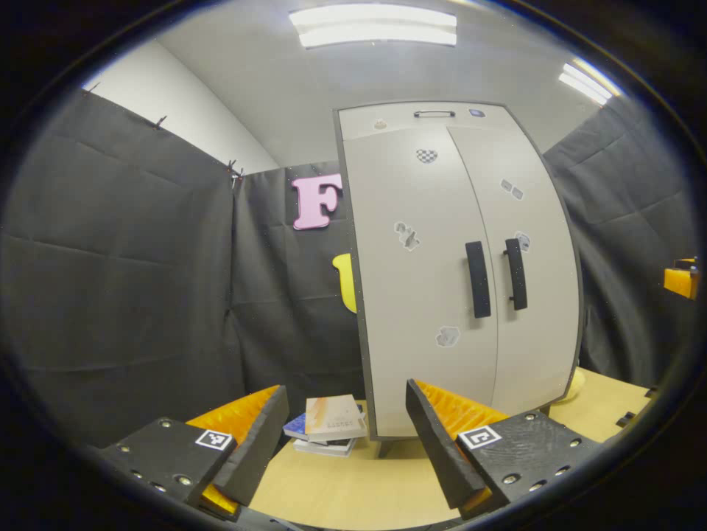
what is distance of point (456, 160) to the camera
The distance between the lens and point (456, 160) is 280 mm.

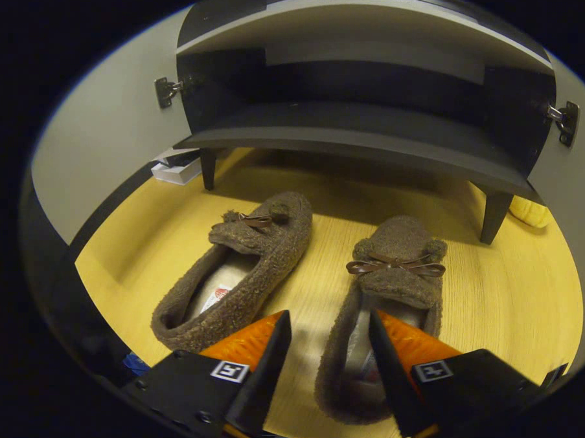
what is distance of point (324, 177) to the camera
The distance between the lens and point (324, 177) is 330 mm.

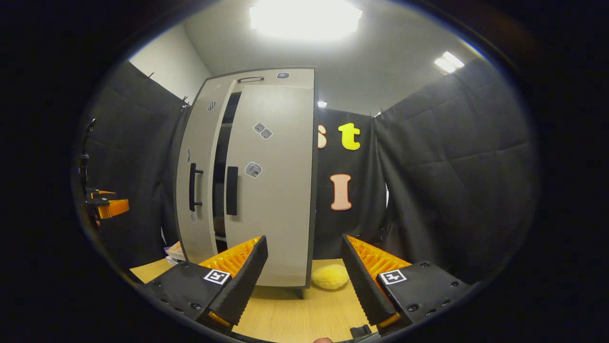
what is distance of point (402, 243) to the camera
The distance between the lens and point (402, 243) is 778 mm.

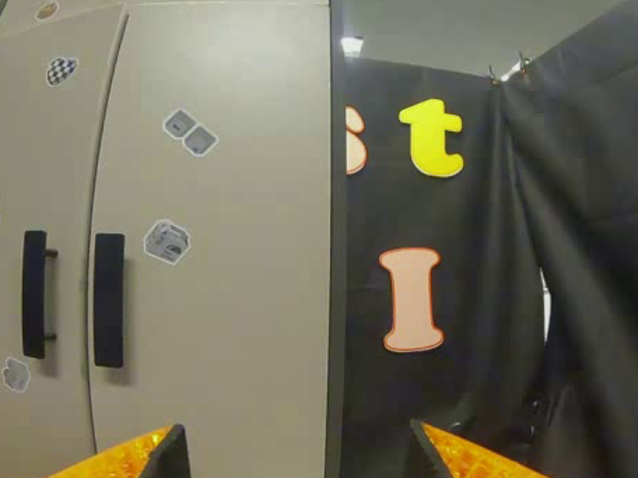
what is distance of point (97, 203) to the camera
The distance between the lens and point (97, 203) is 434 mm.

